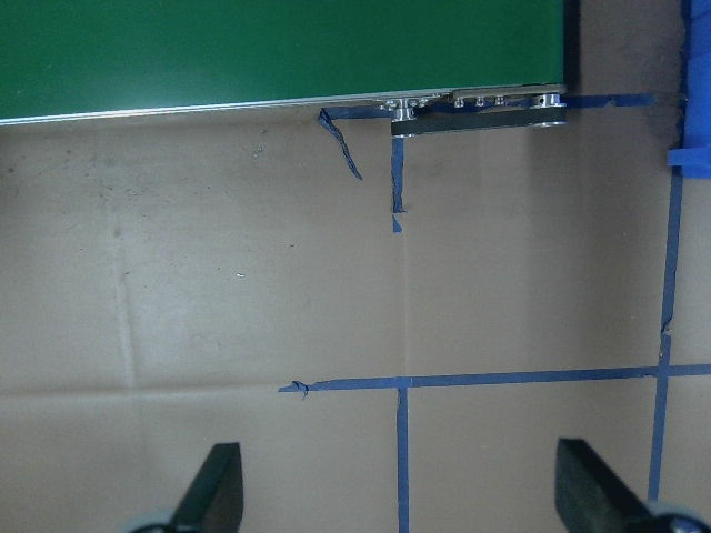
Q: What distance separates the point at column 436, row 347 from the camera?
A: 18.4 in
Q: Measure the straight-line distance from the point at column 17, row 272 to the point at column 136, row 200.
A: 5.0 in
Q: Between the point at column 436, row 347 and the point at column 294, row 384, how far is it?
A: 5.3 in
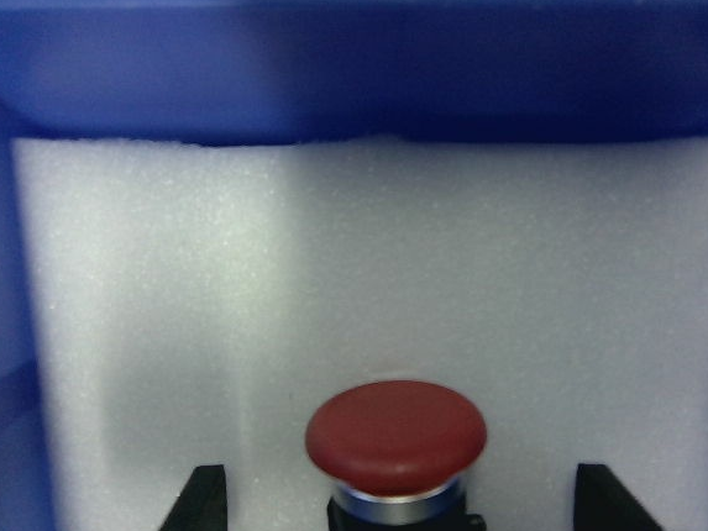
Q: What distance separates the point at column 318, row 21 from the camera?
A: 3.9 in
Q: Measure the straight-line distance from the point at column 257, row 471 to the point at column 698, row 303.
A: 4.6 in
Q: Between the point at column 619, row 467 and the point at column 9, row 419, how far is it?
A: 5.8 in
